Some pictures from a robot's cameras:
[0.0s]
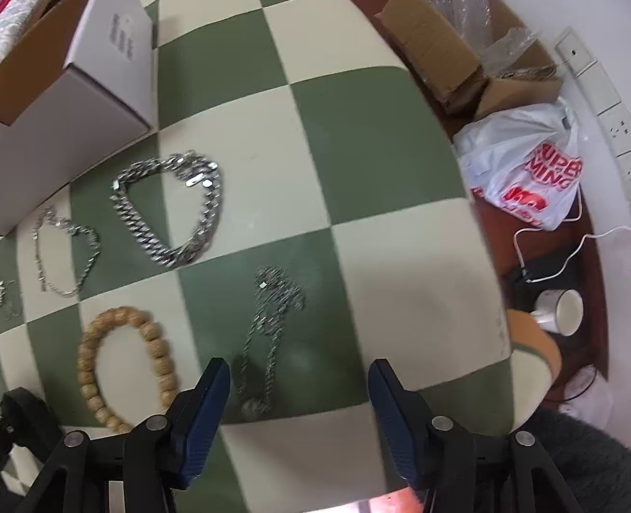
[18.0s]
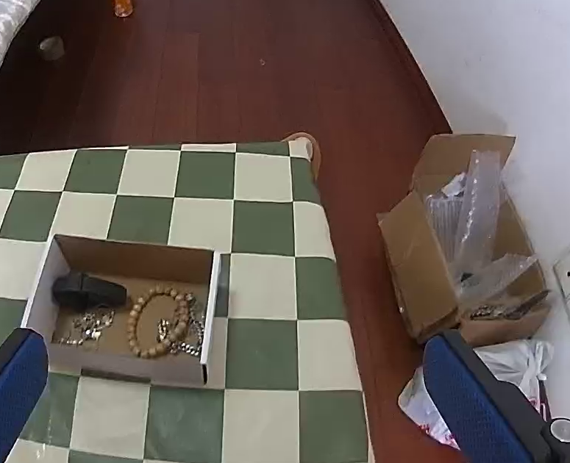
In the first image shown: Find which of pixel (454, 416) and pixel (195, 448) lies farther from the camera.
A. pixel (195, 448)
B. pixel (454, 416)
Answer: B
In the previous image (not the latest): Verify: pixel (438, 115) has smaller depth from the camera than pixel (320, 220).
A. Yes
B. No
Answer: B
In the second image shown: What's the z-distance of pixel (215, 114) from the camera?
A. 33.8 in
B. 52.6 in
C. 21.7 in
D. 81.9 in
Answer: B
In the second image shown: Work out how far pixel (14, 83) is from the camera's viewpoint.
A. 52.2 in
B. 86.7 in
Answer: A
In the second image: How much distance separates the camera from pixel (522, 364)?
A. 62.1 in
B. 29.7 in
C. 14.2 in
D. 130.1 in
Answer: B
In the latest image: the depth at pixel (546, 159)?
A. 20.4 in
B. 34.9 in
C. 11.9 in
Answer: B
